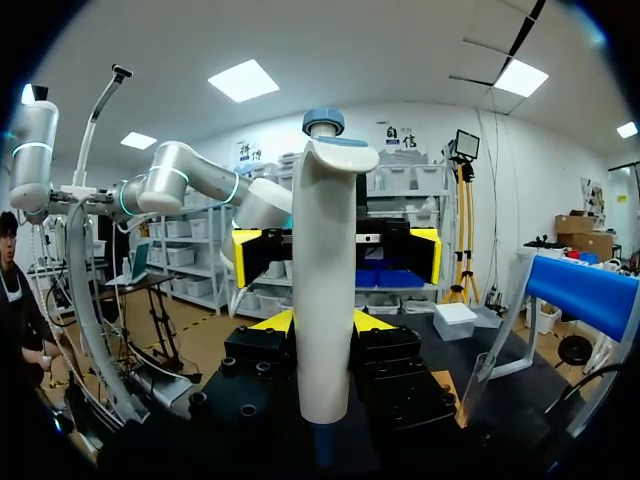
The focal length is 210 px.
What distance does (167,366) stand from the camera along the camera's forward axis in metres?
0.975

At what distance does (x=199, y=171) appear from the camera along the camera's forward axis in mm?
489

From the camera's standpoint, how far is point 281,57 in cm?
140.4

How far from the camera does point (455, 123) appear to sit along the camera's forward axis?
200.8cm

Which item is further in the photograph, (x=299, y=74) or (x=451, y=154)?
(x=299, y=74)

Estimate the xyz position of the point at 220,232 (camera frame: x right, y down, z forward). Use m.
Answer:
(-1.315, -0.019, 2.450)

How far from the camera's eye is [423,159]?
2.134 m

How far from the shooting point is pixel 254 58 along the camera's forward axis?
1361 mm

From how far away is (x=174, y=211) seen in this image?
0.454 metres

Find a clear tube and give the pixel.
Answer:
(479, 378)

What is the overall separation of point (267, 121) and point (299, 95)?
71.5 centimetres

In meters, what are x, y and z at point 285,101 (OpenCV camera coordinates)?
(-0.481, -1.642, 2.217)

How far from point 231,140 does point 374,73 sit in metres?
2.227

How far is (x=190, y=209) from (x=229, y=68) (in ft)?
5.968

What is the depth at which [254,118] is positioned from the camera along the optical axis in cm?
256.7

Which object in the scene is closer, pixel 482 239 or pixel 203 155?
pixel 482 239

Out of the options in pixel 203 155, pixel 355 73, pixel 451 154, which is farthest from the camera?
pixel 203 155

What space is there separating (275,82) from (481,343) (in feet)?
8.453

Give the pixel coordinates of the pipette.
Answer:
[325, 290]
